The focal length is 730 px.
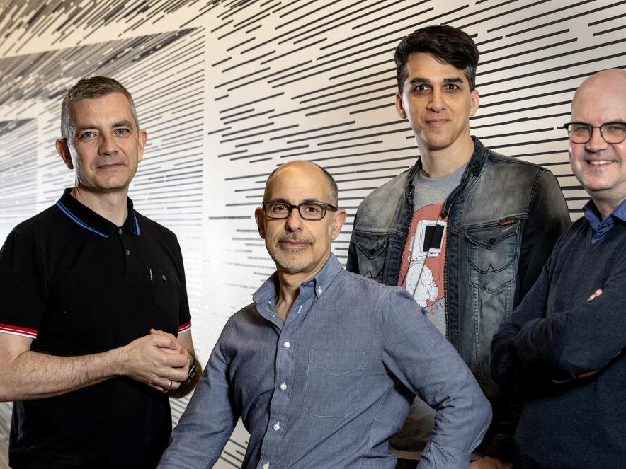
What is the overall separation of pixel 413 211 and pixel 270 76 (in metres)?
1.69

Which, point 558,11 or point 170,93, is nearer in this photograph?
point 558,11

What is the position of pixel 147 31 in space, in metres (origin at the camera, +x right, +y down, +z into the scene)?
(-0.99, -1.22, 4.37)

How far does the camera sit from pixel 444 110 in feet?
6.98

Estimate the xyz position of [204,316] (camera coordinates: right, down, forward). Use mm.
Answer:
(-610, 462, 4086)

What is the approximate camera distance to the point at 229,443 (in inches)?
151

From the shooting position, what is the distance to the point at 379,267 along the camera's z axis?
230 cm

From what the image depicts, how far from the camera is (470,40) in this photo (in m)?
2.17

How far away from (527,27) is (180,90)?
2.29 meters

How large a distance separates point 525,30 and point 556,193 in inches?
29.7

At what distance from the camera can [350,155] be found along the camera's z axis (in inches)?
127

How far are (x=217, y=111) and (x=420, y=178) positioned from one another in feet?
6.45

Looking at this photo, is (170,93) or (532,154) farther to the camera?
(170,93)

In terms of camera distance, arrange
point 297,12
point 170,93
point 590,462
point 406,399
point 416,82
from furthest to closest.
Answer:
point 170,93 > point 297,12 > point 416,82 > point 406,399 > point 590,462

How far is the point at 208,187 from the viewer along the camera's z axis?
13.3ft

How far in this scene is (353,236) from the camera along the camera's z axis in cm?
245

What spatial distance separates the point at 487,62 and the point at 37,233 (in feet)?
5.40

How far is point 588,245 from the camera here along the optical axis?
167cm

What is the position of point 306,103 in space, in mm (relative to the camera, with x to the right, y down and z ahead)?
(-32, -624, 3456)

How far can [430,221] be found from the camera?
85.8 inches

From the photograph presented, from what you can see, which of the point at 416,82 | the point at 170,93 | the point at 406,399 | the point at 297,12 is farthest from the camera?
the point at 170,93

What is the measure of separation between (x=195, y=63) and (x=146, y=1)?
60cm

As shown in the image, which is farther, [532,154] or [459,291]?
[532,154]
